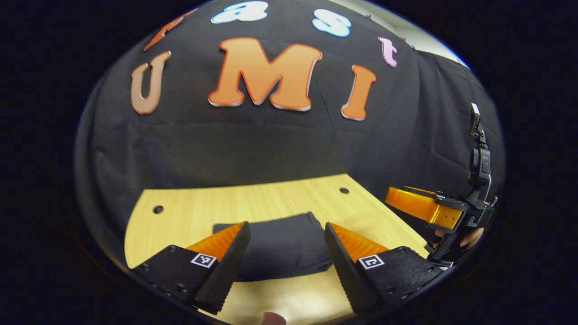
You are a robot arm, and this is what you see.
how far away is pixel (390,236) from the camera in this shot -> 18.2 in
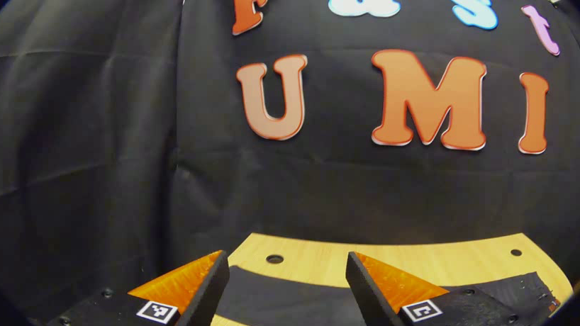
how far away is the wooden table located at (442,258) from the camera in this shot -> 23.5 in
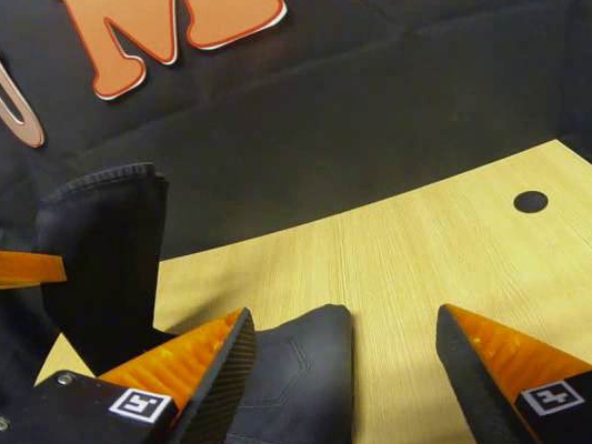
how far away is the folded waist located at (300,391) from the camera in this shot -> 14.0 in
